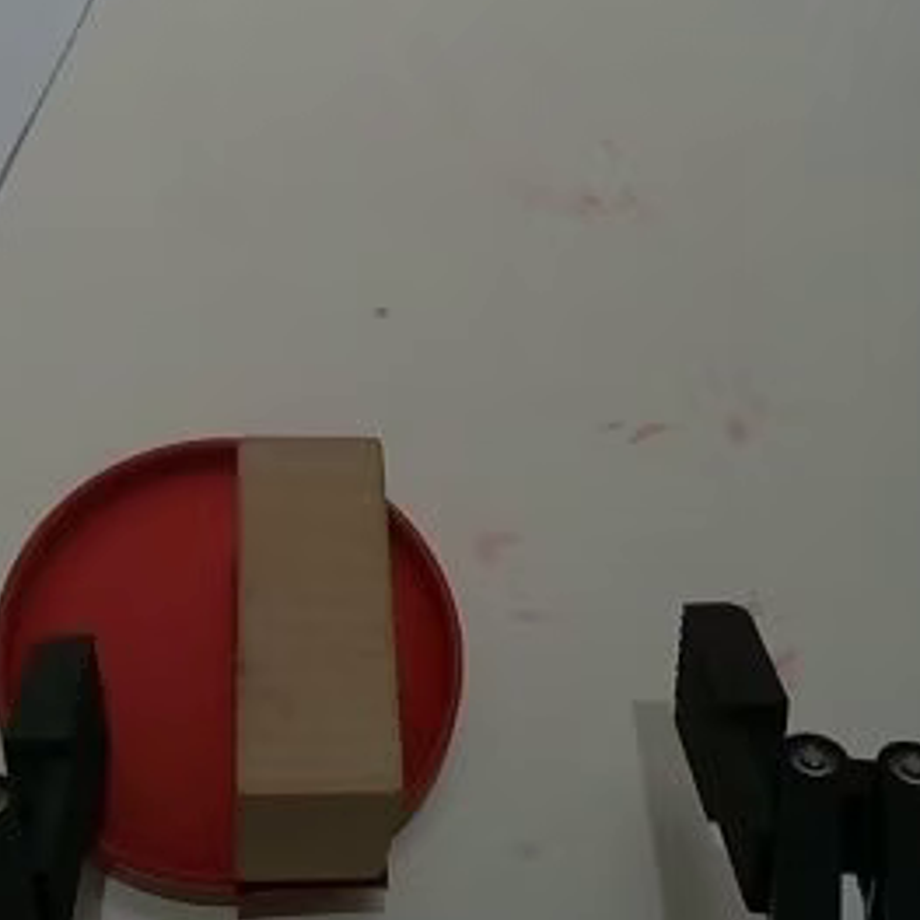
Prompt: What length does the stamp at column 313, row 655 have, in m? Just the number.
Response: 0.056

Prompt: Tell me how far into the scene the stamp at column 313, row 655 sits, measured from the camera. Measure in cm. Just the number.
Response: 16.7

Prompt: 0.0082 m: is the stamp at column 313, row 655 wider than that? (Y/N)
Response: Y

